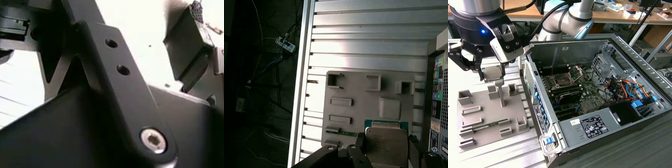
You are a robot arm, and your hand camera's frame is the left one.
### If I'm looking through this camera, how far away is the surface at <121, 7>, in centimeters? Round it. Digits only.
15

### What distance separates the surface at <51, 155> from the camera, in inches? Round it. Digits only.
3

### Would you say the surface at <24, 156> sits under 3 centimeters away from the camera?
No

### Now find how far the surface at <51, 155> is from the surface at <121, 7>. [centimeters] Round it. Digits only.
10

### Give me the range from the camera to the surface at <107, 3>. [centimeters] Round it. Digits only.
15

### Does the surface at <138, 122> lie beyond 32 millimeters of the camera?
Yes

